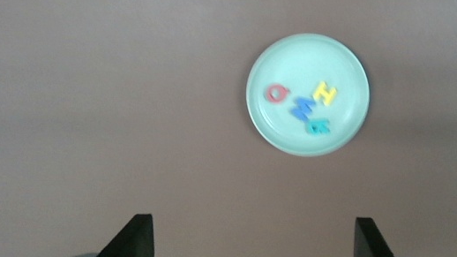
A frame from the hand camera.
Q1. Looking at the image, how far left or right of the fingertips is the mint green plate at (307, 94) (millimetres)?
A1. 62 to the right

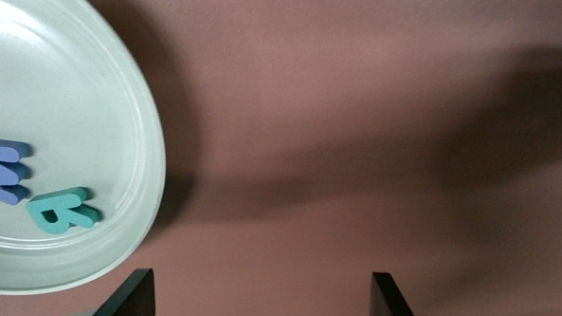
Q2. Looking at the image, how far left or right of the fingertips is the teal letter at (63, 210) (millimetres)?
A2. 120 to the left

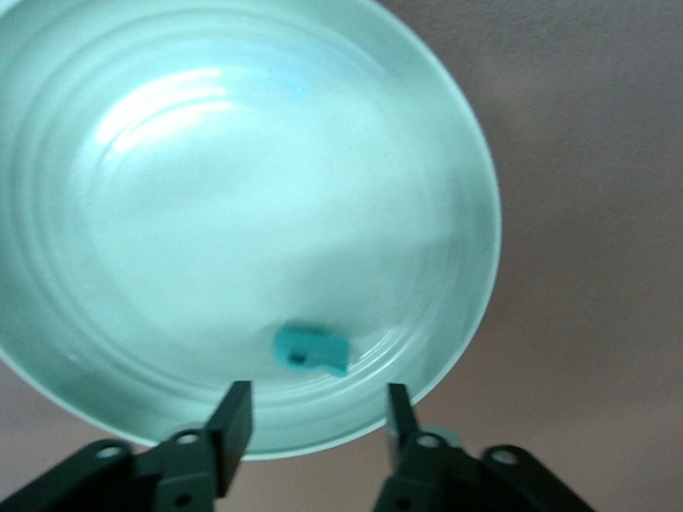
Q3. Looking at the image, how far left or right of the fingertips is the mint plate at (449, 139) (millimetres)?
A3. 46 to the right

